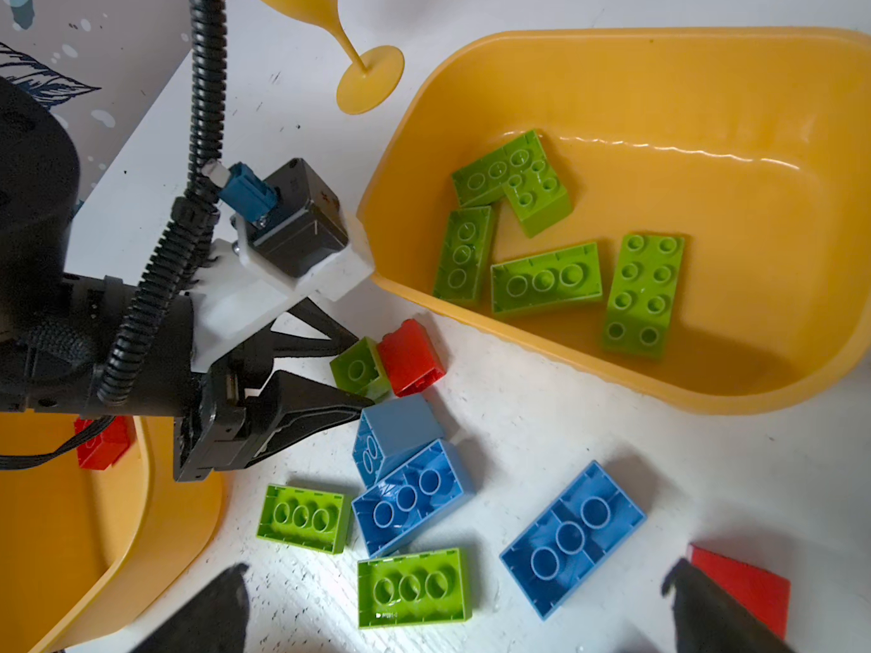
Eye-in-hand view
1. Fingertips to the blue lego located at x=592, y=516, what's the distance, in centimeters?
12.4 centimeters
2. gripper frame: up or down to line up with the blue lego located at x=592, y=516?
down
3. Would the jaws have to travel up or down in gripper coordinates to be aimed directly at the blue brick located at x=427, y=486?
down
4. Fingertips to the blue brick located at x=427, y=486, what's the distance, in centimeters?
14.3 centimeters
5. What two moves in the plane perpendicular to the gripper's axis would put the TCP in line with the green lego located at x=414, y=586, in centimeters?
left: 2.3 centimeters; down: 12.8 centimeters
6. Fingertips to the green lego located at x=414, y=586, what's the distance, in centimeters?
15.8 centimeters
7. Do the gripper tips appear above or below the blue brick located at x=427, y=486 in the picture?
below
